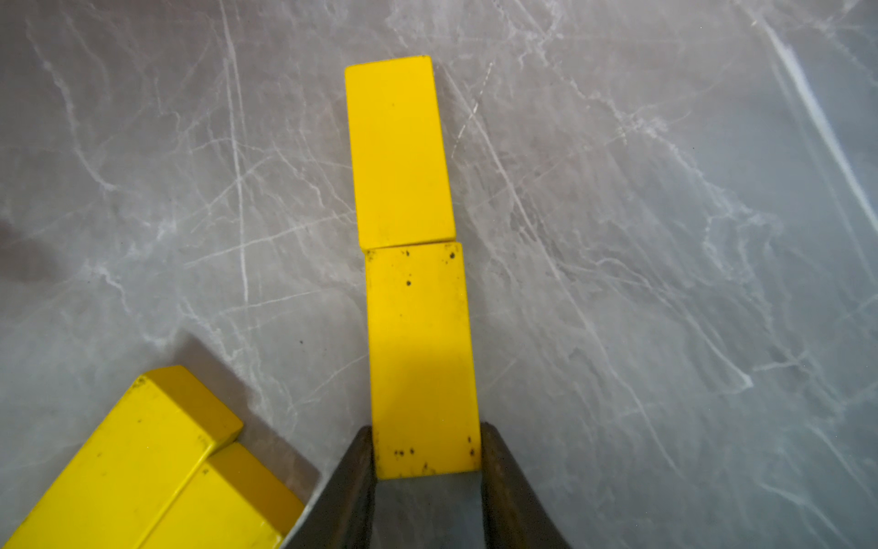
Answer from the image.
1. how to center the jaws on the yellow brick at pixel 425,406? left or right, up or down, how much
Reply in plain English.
0.002 meters left and 0.015 meters up to line up with the yellow brick at pixel 425,406.
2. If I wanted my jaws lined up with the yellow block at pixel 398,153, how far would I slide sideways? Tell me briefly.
Something like 0.011 meters left.
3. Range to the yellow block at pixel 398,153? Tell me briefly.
0.102 meters or so.
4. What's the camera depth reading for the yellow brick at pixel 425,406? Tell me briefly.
About 0.089 meters from the camera.
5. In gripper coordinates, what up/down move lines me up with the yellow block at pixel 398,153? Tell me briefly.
It's 0.074 meters up.
